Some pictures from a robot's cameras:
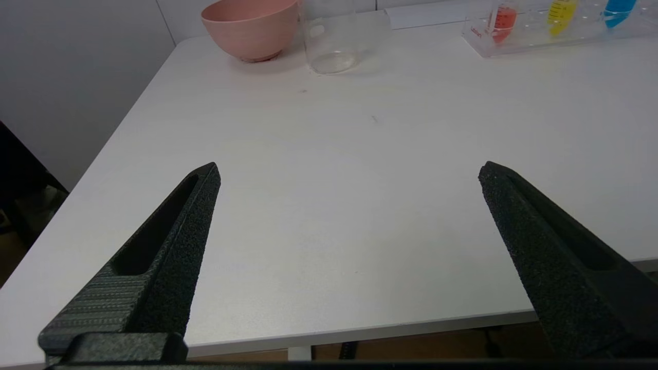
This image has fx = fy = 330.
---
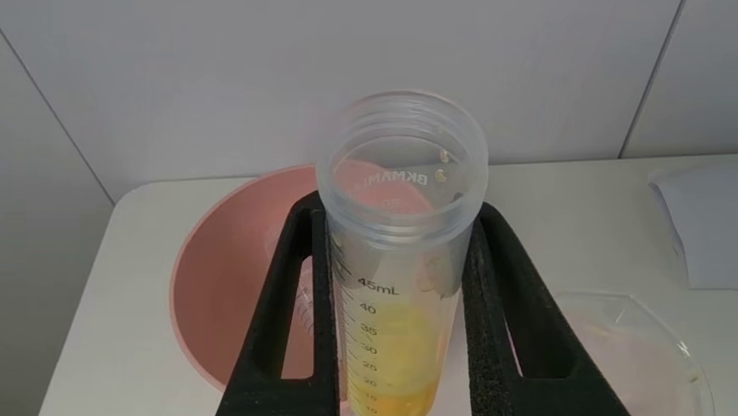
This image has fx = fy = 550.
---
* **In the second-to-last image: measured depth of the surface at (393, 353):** 214 mm
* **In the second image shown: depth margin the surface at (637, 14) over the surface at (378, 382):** 188 mm
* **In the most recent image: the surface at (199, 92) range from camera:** 361 mm
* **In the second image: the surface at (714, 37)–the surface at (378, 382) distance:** 324 mm
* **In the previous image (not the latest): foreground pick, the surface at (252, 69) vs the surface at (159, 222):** the surface at (159, 222)
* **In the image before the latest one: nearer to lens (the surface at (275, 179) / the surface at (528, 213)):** the surface at (528, 213)
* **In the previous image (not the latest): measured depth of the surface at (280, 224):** 278 mm
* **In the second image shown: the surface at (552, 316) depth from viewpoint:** 88 mm
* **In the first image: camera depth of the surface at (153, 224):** 87 mm
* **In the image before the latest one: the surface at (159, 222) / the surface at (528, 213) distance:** 101 mm
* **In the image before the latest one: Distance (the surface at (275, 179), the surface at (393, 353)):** 179 mm
